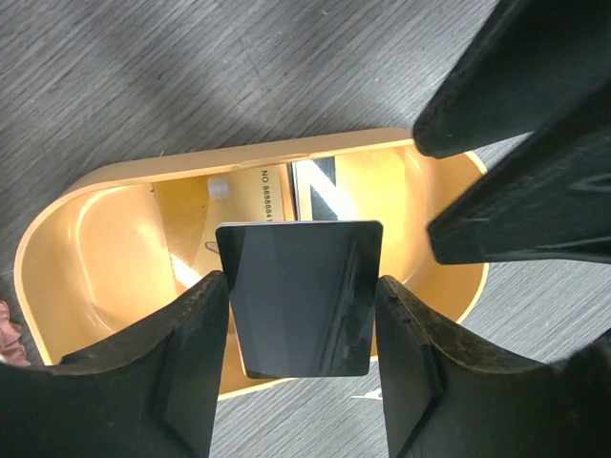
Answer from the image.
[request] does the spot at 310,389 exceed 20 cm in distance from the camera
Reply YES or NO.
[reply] YES
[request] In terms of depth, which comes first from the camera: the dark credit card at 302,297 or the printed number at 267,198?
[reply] It's the dark credit card.
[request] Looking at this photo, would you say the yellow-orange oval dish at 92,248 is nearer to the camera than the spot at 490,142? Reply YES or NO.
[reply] NO
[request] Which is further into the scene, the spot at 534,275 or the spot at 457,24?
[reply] The spot at 534,275 is farther.
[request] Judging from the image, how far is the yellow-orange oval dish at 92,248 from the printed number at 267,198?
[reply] About 7.9 cm.
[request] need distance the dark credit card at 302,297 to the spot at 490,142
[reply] Roughly 7.8 cm in a straight line.
